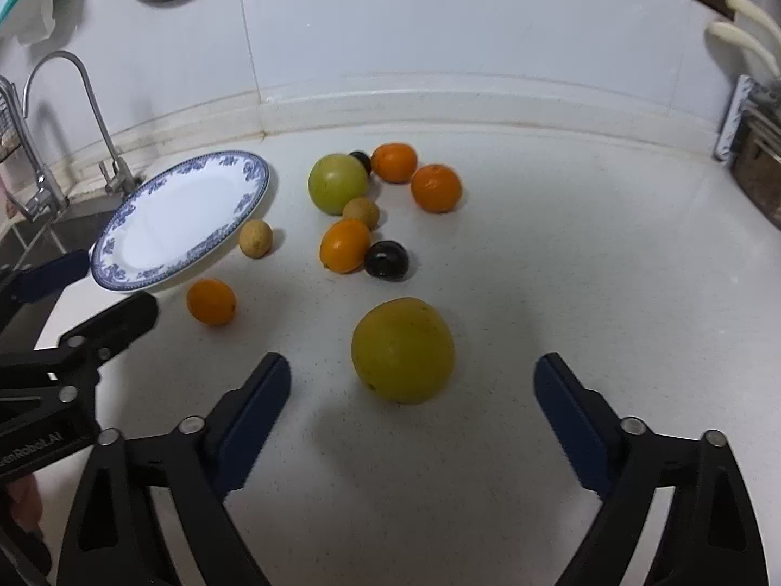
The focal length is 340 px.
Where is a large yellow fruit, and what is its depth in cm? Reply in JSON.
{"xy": [402, 351], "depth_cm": 13.7}
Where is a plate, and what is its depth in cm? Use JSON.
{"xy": [179, 216], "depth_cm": 27.8}
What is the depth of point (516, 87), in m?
0.365
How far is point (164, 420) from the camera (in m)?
0.143
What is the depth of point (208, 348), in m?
0.181
